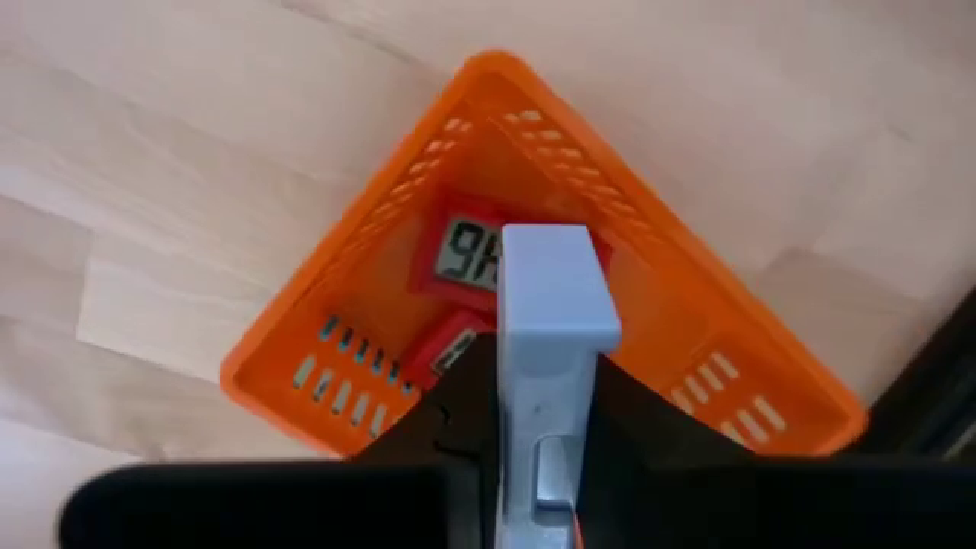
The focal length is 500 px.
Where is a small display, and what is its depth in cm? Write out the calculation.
Position in the image: (468, 252)
Edge pixels: (464, 282), (479, 221)
Apparent size = √((479 − 464)² + (282 − 221)²) = 63 px
Physical size ≈ 2.2 cm
Distance = focal length × physical size / apparent size = 500 × 2.2 / 63 = 17.5 cm
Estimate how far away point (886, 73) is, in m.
0.159
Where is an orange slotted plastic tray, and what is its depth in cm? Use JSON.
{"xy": [504, 147], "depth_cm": 16.3}
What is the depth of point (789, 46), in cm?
15.4
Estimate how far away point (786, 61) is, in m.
0.156
